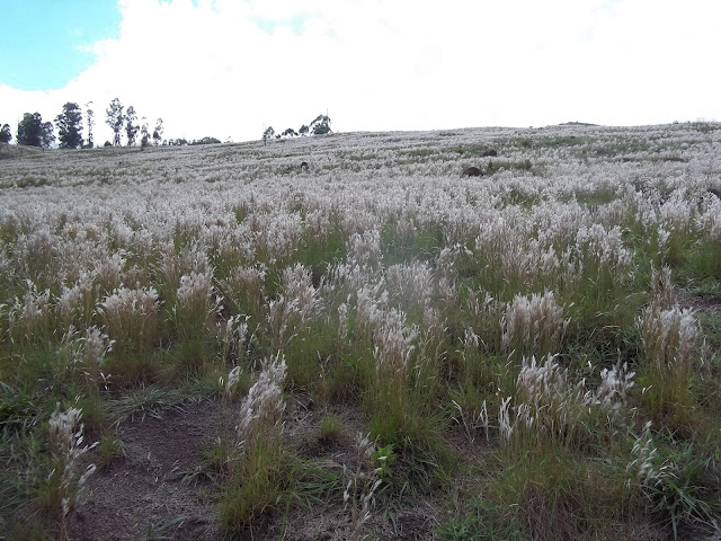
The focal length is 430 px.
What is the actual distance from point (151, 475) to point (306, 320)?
143 cm

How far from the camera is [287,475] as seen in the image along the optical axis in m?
2.21

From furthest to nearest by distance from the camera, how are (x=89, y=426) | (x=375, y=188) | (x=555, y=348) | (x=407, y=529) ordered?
(x=375, y=188) → (x=555, y=348) → (x=89, y=426) → (x=407, y=529)

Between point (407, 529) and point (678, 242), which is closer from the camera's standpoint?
point (407, 529)

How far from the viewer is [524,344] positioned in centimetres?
303

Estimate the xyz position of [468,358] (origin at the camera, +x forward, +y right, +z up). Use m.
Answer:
(2.90, 0.73, -0.60)

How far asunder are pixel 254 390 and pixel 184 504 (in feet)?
2.19

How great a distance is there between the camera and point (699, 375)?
8.95 ft

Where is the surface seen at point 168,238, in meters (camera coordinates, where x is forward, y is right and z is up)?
(5.86, -2.63, 0.44)

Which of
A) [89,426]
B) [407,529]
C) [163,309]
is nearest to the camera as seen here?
[407,529]

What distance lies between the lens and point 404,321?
3027 mm

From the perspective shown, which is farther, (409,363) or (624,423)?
(409,363)

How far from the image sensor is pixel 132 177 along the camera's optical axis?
79.4 ft

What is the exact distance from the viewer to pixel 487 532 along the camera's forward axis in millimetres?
1909

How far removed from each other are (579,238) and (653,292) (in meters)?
1.24

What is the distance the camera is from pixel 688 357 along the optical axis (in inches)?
99.6

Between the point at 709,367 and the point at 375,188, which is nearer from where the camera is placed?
the point at 709,367

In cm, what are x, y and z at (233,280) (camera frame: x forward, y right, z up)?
(418, -124, -9)

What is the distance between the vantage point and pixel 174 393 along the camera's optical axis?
292 cm

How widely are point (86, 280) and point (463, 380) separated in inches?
130

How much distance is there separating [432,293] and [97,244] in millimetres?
5203

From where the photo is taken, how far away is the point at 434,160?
21672 millimetres

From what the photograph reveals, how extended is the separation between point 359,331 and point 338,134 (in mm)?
65838
